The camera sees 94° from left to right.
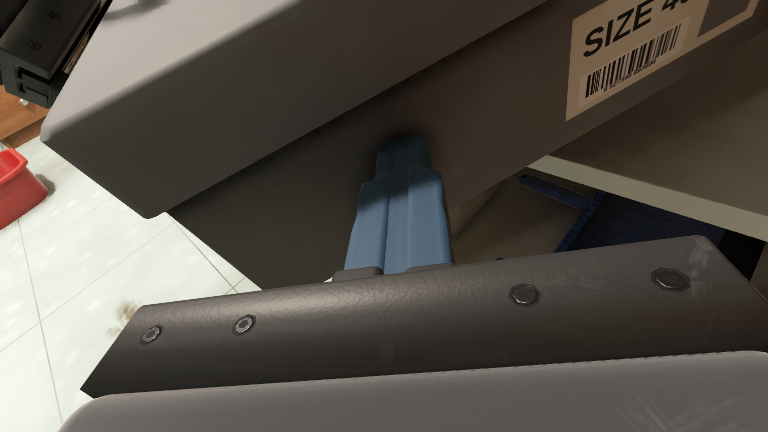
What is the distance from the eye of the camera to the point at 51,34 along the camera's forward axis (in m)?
0.182

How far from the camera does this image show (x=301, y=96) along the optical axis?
0.111 meters

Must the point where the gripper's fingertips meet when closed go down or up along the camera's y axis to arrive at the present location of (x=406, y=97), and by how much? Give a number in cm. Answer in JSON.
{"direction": "up", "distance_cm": 2.0}

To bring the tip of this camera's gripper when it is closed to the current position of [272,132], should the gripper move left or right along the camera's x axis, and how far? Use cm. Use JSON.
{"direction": "left", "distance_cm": 4.5}

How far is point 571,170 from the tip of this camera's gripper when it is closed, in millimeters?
167

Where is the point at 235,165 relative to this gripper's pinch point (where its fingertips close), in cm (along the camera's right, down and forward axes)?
(-5.8, 0.7, -3.3)

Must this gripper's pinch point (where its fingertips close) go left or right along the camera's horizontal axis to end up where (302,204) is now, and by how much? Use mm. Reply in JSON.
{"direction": "left", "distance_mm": 43}

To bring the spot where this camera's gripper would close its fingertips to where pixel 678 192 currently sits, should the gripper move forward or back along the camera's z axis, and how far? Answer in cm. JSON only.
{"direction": "forward", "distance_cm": 6.7}

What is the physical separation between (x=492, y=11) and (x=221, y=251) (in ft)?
0.437

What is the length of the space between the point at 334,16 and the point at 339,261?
111 millimetres

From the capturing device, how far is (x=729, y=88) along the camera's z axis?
26.4 cm

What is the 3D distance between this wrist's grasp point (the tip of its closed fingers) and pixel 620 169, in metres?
0.172

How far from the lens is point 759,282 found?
489 millimetres

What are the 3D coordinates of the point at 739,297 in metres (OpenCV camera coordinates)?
(0.048, 0.011, 0.049)

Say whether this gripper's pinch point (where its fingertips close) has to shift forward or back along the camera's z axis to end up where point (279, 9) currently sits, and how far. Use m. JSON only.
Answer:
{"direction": "back", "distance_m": 0.055}

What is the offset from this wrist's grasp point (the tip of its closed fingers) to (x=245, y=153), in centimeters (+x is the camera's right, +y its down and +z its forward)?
(-5.4, 0.4, -3.5)

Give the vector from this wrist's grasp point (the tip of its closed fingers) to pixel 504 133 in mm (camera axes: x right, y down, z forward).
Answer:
(46, -14, 16)

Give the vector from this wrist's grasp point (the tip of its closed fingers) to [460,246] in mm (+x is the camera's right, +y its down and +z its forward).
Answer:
(129, 79, 506)

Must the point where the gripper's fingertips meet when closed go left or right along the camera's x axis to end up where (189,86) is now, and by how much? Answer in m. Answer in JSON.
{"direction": "left", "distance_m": 0.062}

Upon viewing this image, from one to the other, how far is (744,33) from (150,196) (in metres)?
0.286
